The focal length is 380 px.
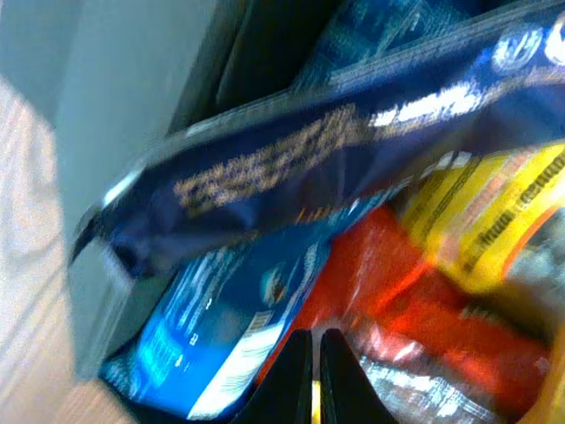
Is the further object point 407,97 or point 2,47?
point 2,47

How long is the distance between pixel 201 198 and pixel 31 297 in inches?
13.22

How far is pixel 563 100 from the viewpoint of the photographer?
2.46 inches

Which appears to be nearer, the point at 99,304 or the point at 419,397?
the point at 419,397

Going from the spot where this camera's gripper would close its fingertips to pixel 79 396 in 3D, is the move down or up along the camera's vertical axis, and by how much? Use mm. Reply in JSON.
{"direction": "down", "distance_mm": 120}

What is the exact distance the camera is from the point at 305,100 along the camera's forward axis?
7.0 cm

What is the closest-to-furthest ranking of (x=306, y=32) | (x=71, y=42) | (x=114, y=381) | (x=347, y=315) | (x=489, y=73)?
(x=489, y=73) → (x=306, y=32) → (x=347, y=315) → (x=114, y=381) → (x=71, y=42)

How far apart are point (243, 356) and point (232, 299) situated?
2.1 centimetres

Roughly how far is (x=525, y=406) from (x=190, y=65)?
0.125 metres

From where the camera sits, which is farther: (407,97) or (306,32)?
(306,32)

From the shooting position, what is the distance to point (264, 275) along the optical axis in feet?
0.345

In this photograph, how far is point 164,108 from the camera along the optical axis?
0.337 feet

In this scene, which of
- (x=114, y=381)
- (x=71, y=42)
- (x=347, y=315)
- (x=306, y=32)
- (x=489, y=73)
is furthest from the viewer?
(x=71, y=42)

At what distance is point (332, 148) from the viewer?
0.069 m

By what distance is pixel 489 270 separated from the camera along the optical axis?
0.105 meters

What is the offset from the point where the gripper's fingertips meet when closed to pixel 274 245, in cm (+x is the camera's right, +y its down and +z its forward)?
(-0.9, -2.5, 0.7)

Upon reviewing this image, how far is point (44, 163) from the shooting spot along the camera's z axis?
281mm

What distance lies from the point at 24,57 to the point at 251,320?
0.259m

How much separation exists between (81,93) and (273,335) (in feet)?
0.668

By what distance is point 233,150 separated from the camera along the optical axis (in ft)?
0.235

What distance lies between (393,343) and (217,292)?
5.5 centimetres

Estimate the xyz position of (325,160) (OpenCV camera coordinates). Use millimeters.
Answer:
(8, -9, 70)

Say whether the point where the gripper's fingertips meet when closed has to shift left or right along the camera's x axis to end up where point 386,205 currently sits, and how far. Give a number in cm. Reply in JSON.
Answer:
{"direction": "right", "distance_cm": 2.8}

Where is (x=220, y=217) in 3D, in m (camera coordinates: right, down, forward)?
(-0.012, 0.001, 0.074)

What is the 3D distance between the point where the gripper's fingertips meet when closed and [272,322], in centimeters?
1.9

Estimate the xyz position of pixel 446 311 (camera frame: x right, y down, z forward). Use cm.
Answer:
(5.4, 3.2, 12.0)

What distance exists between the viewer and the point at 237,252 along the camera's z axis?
0.339ft
